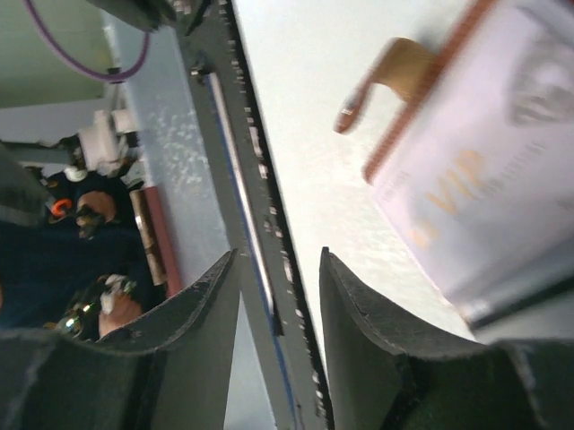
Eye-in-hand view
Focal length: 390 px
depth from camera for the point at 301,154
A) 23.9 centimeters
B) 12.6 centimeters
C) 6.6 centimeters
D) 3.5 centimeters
A) 23.9 centimeters
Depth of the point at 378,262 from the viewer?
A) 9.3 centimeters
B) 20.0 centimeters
B) 20.0 centimeters
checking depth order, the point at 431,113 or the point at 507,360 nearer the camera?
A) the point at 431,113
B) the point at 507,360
B) the point at 507,360
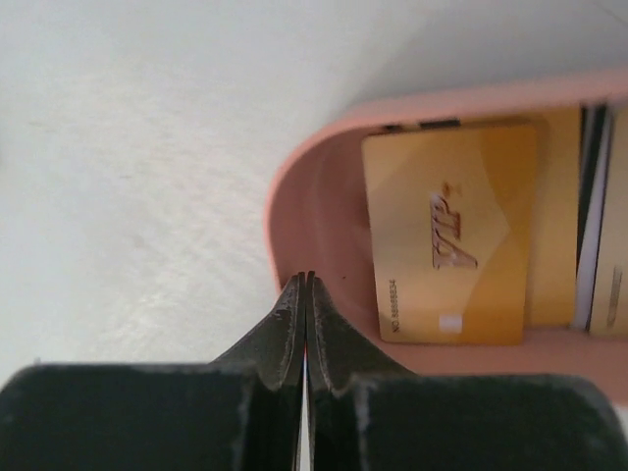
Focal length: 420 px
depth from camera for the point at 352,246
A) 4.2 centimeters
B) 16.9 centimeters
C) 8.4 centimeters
B) 16.9 centimeters
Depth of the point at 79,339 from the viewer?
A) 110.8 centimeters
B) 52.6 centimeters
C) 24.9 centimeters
C) 24.9 centimeters
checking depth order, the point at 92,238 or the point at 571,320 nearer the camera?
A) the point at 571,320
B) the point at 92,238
A) the point at 571,320
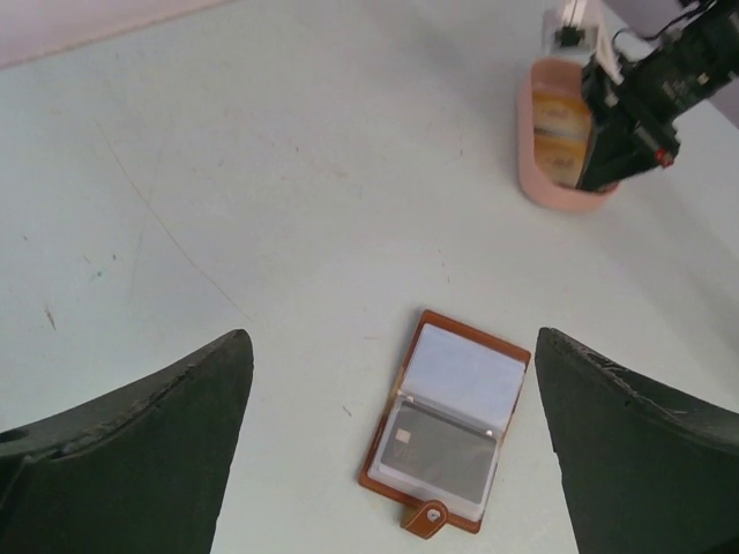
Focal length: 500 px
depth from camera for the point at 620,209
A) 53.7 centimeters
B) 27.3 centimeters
A) 53.7 centimeters
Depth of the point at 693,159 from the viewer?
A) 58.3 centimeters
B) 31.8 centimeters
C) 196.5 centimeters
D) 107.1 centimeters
A) 58.3 centimeters
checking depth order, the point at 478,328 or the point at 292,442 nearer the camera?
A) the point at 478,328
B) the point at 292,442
B) the point at 292,442
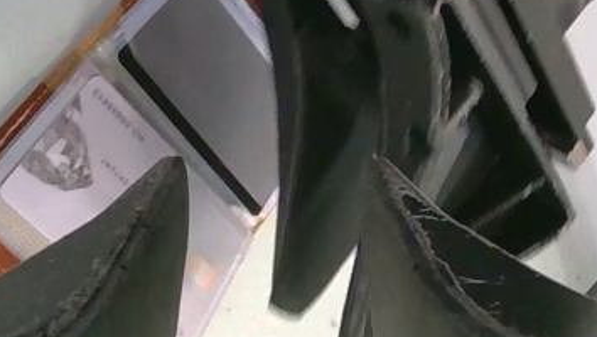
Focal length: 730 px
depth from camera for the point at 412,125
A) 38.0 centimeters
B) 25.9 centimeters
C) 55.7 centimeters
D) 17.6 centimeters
D) 17.6 centimeters
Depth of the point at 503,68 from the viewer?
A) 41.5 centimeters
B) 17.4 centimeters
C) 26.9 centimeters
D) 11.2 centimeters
B) 17.4 centimeters
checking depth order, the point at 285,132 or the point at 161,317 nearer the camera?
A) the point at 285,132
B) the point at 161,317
B) the point at 161,317
